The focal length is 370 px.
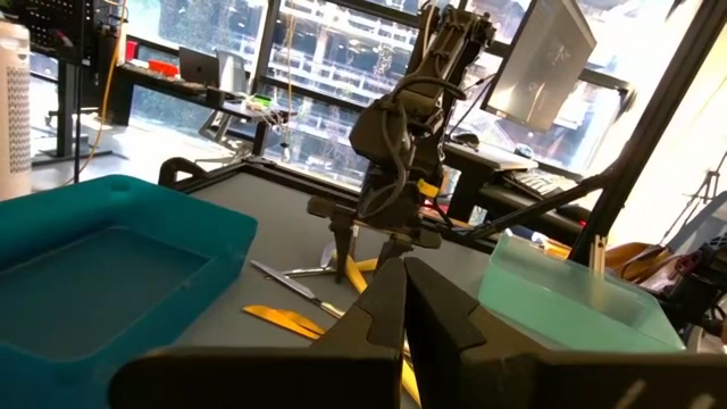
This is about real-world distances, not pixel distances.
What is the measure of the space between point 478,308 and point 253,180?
0.746 m

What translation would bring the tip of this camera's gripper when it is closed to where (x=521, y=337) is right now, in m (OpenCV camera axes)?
(0.016, 0.003, -0.047)

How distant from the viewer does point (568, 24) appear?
1.105 m

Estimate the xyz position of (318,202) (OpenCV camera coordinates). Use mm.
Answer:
(-61, -7, 468)

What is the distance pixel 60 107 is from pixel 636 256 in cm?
346.2

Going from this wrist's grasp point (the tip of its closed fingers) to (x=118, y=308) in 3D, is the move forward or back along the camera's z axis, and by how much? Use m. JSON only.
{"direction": "forward", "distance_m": 0.226}

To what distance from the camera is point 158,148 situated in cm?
329.8

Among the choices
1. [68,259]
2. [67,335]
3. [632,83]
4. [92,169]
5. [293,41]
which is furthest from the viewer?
[293,41]

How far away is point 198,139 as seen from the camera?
135.91 inches

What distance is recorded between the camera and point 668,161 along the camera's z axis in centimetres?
271.9

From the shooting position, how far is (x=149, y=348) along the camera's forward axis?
0.273 meters

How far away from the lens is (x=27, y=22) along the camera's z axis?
1905 millimetres

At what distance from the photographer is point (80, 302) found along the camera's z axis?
327mm

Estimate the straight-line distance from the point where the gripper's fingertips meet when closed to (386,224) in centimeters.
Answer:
35.3

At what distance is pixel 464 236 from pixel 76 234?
2.092 feet

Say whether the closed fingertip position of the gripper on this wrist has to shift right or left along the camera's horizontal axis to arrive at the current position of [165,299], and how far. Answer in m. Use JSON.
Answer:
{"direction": "left", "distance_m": 0.161}

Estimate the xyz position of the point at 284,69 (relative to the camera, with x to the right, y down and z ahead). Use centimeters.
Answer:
(-76.9, -129.3, 343.3)

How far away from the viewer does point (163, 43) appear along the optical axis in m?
3.421

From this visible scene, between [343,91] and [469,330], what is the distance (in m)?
3.524

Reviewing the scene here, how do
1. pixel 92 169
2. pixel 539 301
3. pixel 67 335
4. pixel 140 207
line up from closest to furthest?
1. pixel 67 335
2. pixel 140 207
3. pixel 539 301
4. pixel 92 169

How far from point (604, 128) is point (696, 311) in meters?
2.821

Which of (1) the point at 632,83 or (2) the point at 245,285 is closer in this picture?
(2) the point at 245,285

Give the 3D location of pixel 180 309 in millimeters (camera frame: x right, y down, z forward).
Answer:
(-156, 85, 306)

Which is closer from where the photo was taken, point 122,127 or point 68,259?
point 68,259

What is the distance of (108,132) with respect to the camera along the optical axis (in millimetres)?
3289

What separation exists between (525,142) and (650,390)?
3.504 meters

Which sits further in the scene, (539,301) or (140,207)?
(539,301)
